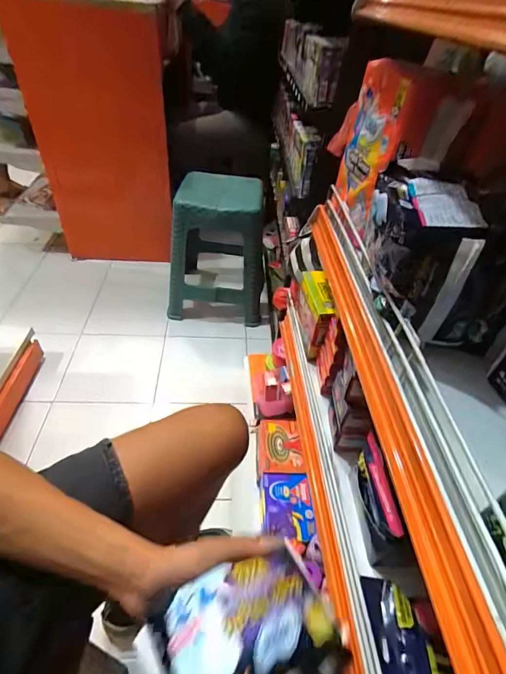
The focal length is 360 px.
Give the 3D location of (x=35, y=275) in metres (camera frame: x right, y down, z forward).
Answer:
(-1.033, -0.292, 1.723)

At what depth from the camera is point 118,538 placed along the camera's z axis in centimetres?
33.4

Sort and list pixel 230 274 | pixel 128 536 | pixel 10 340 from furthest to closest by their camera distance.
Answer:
1. pixel 230 274
2. pixel 10 340
3. pixel 128 536

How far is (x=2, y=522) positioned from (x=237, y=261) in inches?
55.50

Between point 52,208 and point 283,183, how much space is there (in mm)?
1006

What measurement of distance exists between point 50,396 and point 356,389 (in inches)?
41.06

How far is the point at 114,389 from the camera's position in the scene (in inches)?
48.83

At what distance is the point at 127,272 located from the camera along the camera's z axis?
1.646 metres

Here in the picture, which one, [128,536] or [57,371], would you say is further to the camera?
[57,371]

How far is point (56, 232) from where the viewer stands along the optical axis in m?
1.595

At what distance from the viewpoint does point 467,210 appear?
0.276 meters

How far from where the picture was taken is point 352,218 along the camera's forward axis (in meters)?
0.464

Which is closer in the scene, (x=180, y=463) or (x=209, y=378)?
(x=180, y=463)

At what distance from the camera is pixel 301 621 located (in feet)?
0.902

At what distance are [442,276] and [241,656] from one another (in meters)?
0.311

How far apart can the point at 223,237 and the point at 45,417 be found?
987 millimetres

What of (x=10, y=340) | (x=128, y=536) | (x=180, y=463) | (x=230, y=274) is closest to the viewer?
(x=128, y=536)

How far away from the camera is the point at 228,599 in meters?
0.283

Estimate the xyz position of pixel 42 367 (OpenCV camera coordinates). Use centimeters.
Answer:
(-70.2, 10.3, 121.2)

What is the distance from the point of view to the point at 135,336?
4.438 feet

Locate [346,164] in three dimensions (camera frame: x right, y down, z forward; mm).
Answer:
(121, -224, 471)

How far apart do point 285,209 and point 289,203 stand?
0.148 ft

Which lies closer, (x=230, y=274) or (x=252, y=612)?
(x=252, y=612)
